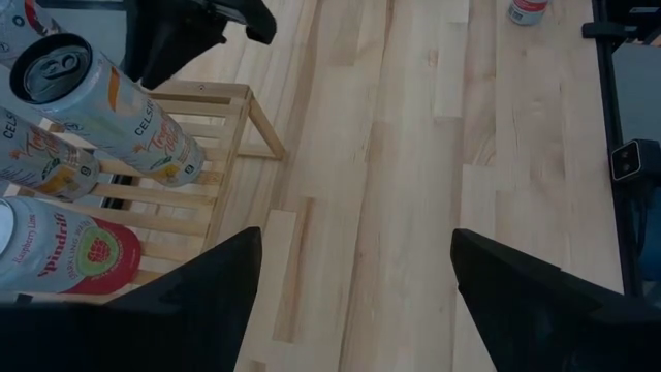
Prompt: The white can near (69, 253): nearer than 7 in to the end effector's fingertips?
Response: No

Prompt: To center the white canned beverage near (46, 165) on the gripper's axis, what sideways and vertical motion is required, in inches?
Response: You'd move 10.8 in to the left and 1.1 in down.

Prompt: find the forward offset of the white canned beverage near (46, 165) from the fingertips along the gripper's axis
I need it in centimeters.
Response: 19.5 cm more.

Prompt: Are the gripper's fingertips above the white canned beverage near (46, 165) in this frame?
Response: No.

